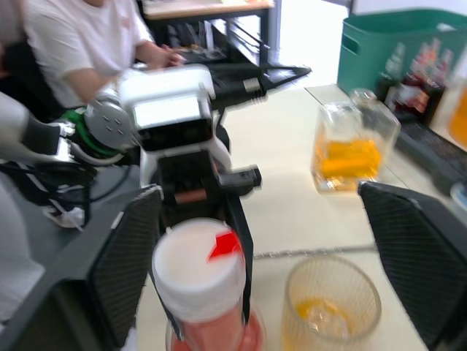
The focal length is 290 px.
**Question:** What's the grasp width for the white cap at (x=198, y=288), in cm?
**Answer:** 3.5cm or so.

**Question:** Work out how far the white cap at (x=198, y=288) is from the camera's viewpoint. [cm]
**Answer:** Approximately 10.4cm.

